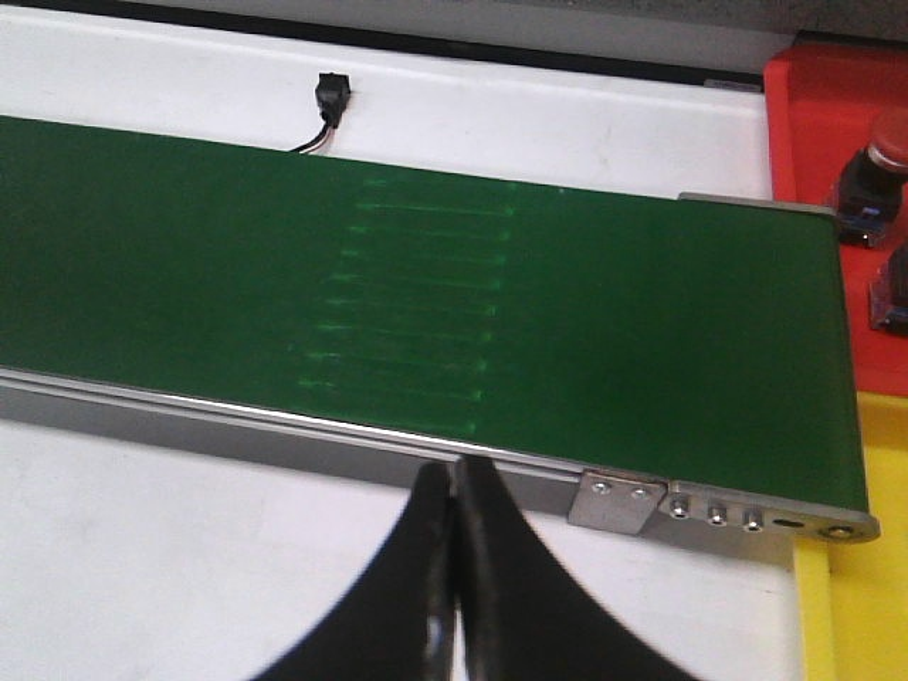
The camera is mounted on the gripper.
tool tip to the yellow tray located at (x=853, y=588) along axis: 6.1 in.
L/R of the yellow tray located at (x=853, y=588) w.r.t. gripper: Right.
